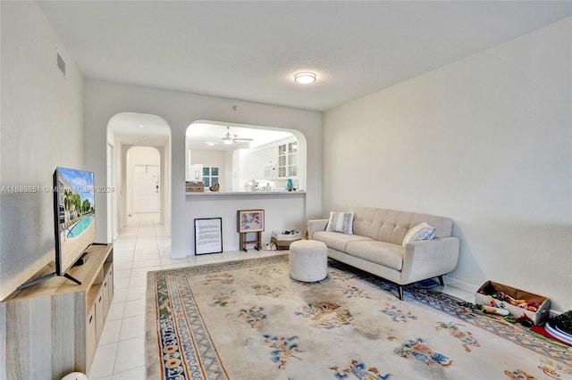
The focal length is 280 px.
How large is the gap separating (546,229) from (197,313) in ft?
10.8

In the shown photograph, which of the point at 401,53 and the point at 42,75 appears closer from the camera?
the point at 42,75

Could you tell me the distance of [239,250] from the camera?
486cm

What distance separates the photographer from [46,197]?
90.6 inches

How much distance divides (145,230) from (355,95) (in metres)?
5.97

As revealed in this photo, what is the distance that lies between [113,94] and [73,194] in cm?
245

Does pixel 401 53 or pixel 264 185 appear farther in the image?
pixel 264 185

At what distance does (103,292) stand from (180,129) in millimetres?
2685

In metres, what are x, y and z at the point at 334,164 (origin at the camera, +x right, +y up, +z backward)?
(0.93, 0.48, -5.23)

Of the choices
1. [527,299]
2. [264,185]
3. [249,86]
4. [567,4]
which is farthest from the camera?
[264,185]

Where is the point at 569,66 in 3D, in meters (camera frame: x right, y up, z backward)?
(2.46, 1.07, -2.38)

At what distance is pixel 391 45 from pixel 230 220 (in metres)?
3.52

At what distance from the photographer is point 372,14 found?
7.52ft

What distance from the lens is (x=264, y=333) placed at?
2.22 metres

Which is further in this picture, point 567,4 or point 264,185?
point 264,185

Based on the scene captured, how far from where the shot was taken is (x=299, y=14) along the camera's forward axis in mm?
2303

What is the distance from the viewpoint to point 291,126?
5.23 metres

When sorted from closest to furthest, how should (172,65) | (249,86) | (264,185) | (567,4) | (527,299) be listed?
1. (567,4)
2. (527,299)
3. (172,65)
4. (249,86)
5. (264,185)

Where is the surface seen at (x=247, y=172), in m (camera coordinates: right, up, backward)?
(-1.33, 0.60, -9.42)

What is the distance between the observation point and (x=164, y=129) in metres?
5.83

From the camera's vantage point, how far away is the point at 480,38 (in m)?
2.70

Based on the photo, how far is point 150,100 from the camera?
161 inches

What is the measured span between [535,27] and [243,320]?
12.3 feet
